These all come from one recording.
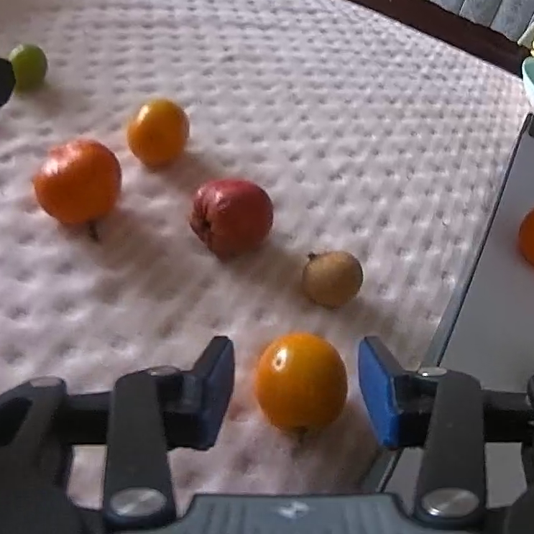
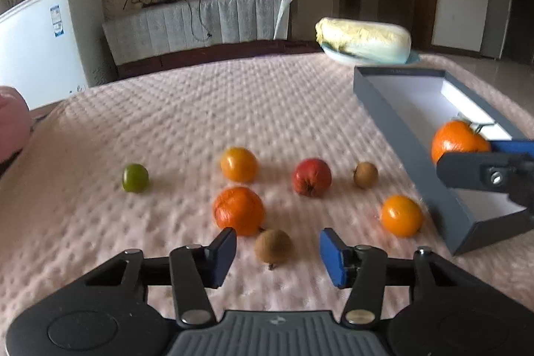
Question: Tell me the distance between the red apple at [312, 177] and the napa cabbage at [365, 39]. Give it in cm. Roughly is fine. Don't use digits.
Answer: thirty-eight centimetres

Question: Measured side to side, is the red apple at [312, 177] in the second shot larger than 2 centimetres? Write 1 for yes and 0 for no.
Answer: 1

